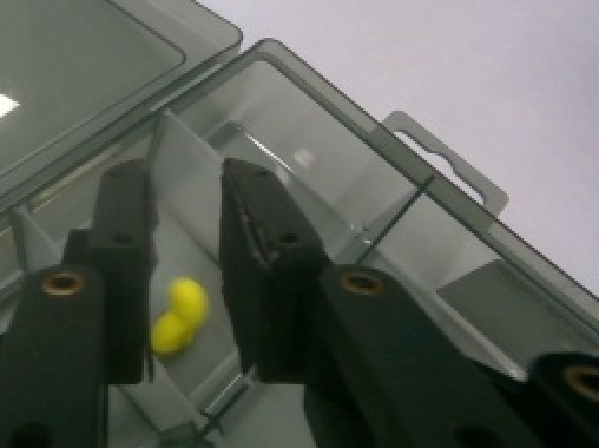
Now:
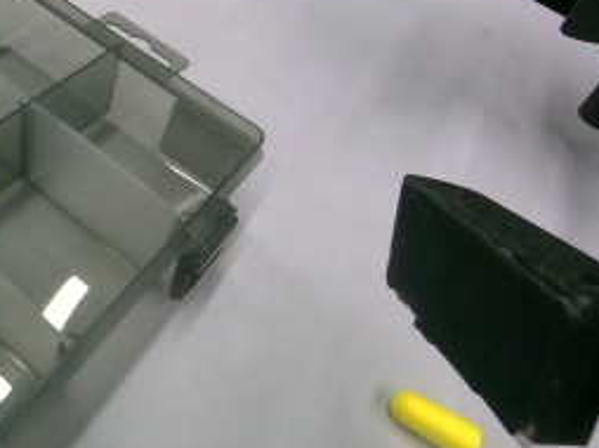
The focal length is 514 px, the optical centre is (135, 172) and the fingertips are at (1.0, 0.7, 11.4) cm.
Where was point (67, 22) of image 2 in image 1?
[349, 129]
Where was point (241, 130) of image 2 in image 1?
out of view
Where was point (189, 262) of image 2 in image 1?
out of view
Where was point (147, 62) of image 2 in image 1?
[459, 199]
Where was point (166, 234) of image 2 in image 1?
out of view
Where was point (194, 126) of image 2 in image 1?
[518, 293]
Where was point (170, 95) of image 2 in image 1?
[490, 250]
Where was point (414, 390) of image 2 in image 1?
out of view
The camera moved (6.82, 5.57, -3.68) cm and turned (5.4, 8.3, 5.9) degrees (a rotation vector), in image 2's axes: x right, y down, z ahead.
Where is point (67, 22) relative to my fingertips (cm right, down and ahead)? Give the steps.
Same point in image 1: (349, 129)
Lens distortion: small
Without the rotation = (349, 129) rotated by (-5.4, -8.3, -5.9) degrees = (263, 161)
Parallax in x = 263 - 67 = 196 px
Pixels from centre = 263 - 135 = 128 px
Depth = (focal length * move right - pixels from centre * move ahead) / parallax = (514 * 6.82 - 128 * (-3.68)) / 196 = (3505.48 - (-471.04)) / 196 = 3976.52 / 196 = 20.3 cm
Right of the camera = (x - centre x) * depth / focal length = (67 - 135) * 20.3 / 514 = -2.7 cm
Down from the camera = (y - centre y) * depth / focal length = (22 - 172) * 20.3 / 514 = -5.9 cm
From the fingertips = (right, down, depth) - fingertips = (-2.7, -5.9, 20.3) - (1.0, 0.7, 11.4) = (-3.7, -6.6, 8.9) cm
Between the fingers? no
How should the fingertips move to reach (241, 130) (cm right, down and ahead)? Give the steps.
Same point in image 1: out of view, so can't triangulate
Depth by eye ≈ 17.8 cm
Right of the camera = (x - centre x) * depth / focal length = (241 - 135) * 17.8 / 514 = 3.7 cm
Down from the camera = (y - centre y) * depth / focal length = (130 - 172) * 17.8 / 514 = -1.5 cm
From the fingertips = (right, down, depth) - fingertips = (3.7, -1.5, 17.8) - (1.0, 0.7, 11.4) = (2.7, -2.2, 6.4) cm
Between the fingers? no
